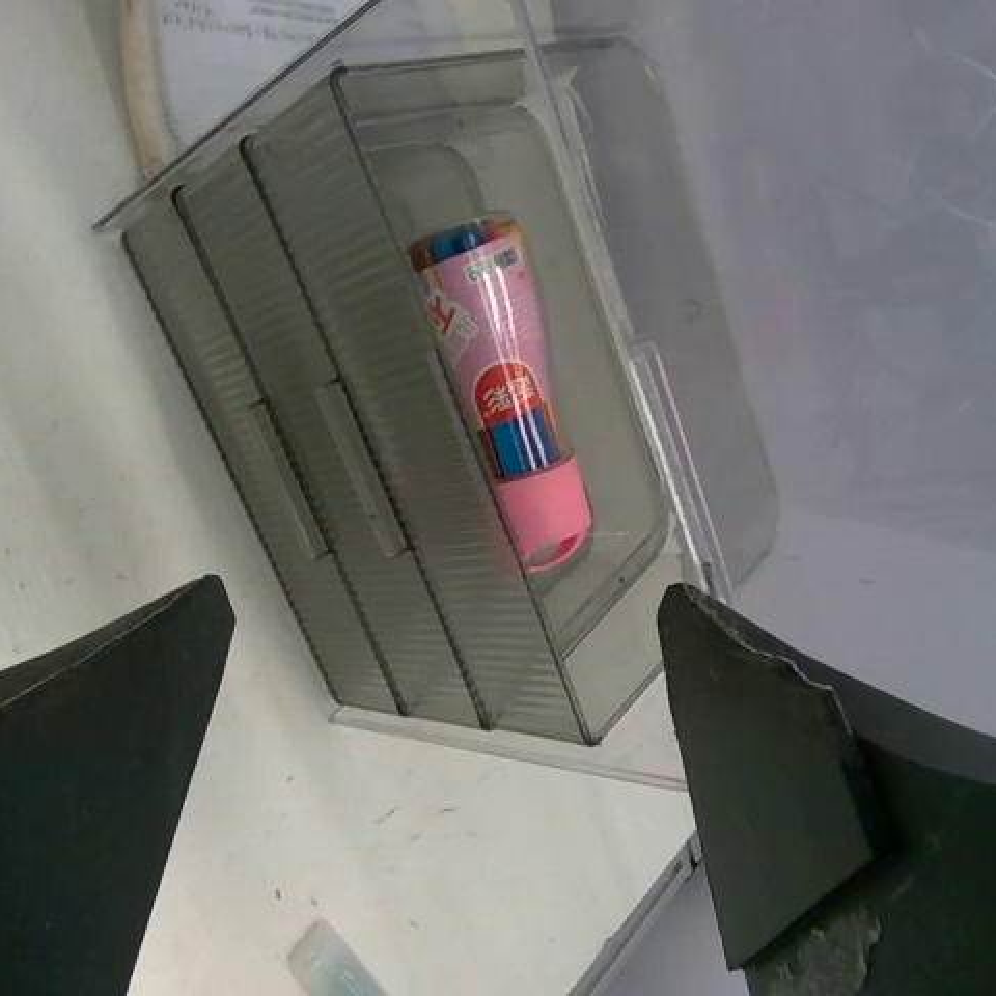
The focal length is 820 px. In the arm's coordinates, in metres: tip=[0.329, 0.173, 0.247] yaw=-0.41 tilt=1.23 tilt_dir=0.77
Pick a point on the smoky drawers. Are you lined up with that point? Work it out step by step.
Smoky drawers: at (335, 478)
Spot straight below the gripper: (18, 622)
Gap right in the picture ≈ 0.090 m
Gap up in the picture ≈ 0.060 m
Picture right, in the arm's axes = (cos(yaw), sin(yaw)) = (cos(-0.41), sin(-0.41)) = (0.917, -0.399)
Picture up, in the arm's axes = (-sin(yaw), cos(yaw)) = (0.399, 0.917)
Move = gap right × picture right + gap up × picture up = 0.090 × (0.917, -0.399) + 0.060 × (0.399, 0.917) = (0.106, 0.019) m
Target = tip + move = (0.329, 0.173) + (0.106, 0.019) = (0.435, 0.192) m
Distance to move = √(0.106² + 0.019²) = 0.108 m
Lined up (within 0.02 m)? 0.108 ≥ 0.02, so no
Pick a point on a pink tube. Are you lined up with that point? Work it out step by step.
Pink tube: at (509, 397)
Spot straight below the gripper: (18, 622)
Gap right in the picture ≈ 0.109 m
Gap up in the picture ≈ 0.081 m
Picture right, in the arm's axes = (cos(yaw), sin(yaw)) = (cos(-0.41), sin(-0.41)) = (0.917, -0.399)
Picture up, in the arm's axes = (-sin(yaw), cos(yaw)) = (0.399, 0.917)
Move = gap right × picture right + gap up × picture up = 0.109 × (0.917, -0.399) + 0.081 × (0.399, 0.917) = (0.132, 0.031) m
Target = tip + move = (0.329, 0.173) + (0.132, 0.031) = (0.461, 0.204) m
Distance to move = √(0.132² + 0.031²) = 0.136 m
Lined up (within 0.02 m)? 0.136 ≥ 0.02, so no
